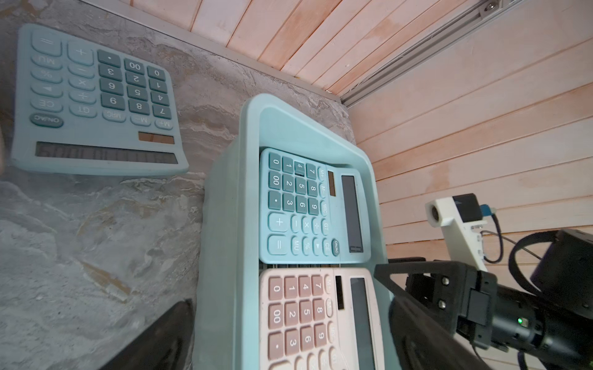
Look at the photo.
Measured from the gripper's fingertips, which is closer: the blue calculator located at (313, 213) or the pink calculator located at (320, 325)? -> the pink calculator
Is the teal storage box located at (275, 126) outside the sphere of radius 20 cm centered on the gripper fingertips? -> no
